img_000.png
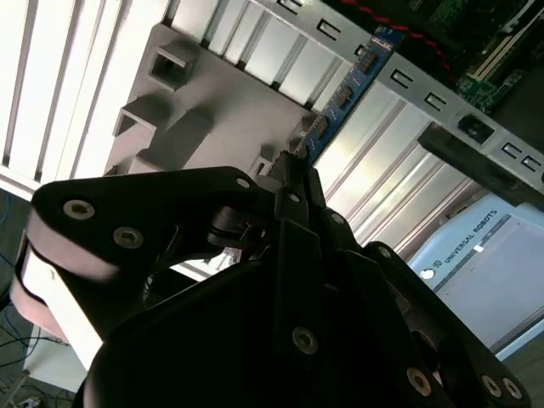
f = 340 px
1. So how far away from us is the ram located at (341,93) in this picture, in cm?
15.2
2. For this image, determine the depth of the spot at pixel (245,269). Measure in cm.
8.6
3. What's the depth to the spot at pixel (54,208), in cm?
7.3
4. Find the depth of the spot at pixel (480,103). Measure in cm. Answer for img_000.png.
32.1
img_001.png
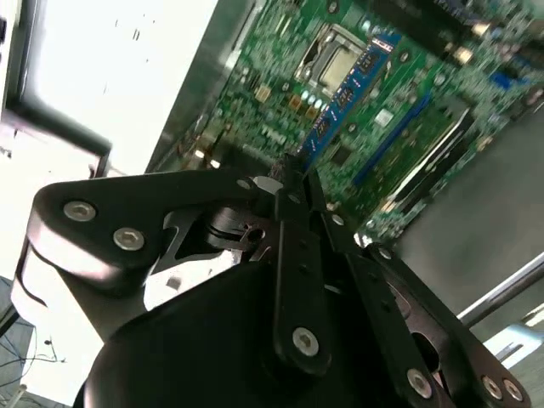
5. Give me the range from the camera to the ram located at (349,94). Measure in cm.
14.9
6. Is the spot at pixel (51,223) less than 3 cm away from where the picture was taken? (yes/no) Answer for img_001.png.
no
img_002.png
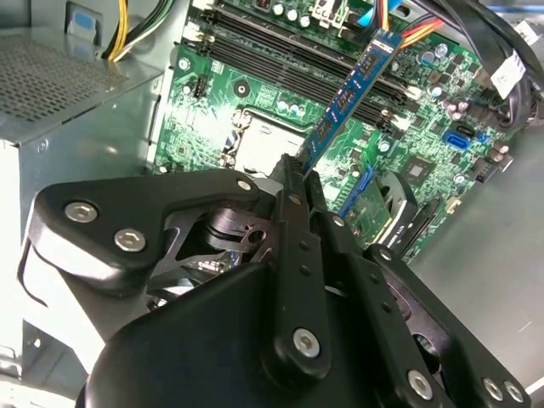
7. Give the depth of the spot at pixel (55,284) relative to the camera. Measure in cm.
7.2
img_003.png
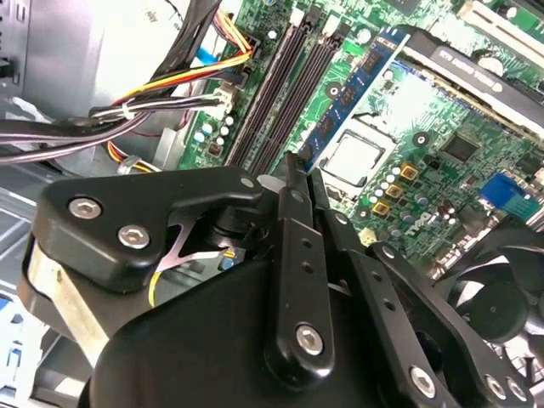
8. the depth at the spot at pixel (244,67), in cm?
22.5
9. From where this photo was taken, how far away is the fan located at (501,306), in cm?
19.5
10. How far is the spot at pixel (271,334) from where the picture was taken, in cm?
6.8
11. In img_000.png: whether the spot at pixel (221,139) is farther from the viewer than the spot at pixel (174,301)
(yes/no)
yes
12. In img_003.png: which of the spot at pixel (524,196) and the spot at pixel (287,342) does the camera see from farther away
spot at pixel (524,196)
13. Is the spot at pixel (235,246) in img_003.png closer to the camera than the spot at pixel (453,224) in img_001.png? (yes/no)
yes
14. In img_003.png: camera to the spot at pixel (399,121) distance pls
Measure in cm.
24.3
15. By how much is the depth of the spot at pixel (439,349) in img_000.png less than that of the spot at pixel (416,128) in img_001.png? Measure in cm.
19.3
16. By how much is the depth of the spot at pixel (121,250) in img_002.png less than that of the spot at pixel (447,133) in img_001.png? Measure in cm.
18.2
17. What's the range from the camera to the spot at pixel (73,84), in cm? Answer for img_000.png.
35.3
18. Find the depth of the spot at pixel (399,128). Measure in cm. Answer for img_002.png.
22.9
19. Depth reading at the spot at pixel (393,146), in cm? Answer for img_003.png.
24.8
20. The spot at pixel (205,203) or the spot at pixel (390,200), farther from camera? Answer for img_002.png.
spot at pixel (390,200)
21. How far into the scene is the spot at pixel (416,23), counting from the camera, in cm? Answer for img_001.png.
27.6
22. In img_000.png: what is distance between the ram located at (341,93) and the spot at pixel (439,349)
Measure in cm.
10.8
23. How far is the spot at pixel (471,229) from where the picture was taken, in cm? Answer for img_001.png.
29.9
